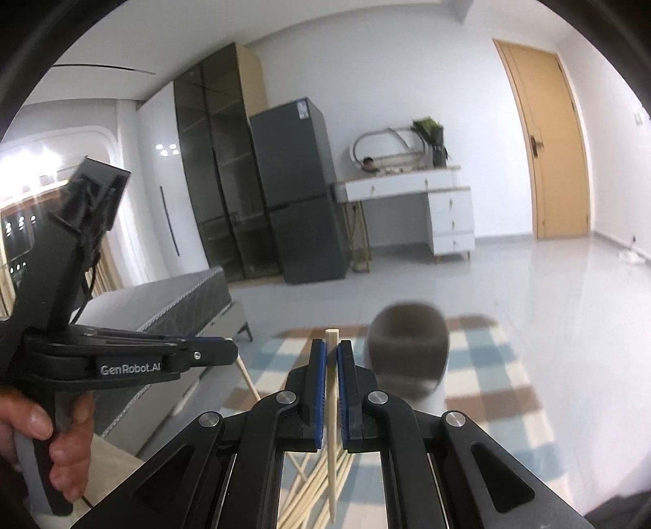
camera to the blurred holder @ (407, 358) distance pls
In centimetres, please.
It's roughly 29.7 cm from the lens.
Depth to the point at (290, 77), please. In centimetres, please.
Its depth is about 175.5 cm.
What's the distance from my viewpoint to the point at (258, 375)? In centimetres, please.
50.4 cm, roughly.
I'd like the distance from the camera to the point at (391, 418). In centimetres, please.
Roughly 6.4 cm from the viewpoint.
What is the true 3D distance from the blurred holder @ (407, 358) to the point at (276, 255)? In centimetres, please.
Best guess: 184.2 cm.
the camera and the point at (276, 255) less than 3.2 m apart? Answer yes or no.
Yes
